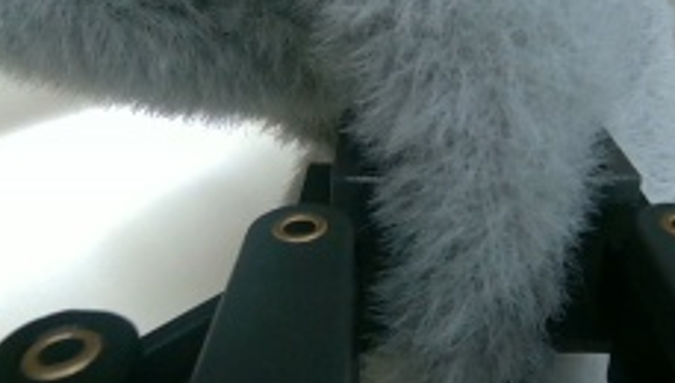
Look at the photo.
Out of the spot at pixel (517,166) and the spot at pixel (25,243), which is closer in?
The spot at pixel (517,166).
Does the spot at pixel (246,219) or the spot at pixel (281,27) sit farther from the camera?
The spot at pixel (246,219).
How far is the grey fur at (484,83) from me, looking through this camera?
8.1 centimetres.
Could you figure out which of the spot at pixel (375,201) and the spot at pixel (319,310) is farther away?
The spot at pixel (375,201).
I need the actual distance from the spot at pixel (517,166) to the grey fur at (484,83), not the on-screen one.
1.2 centimetres.
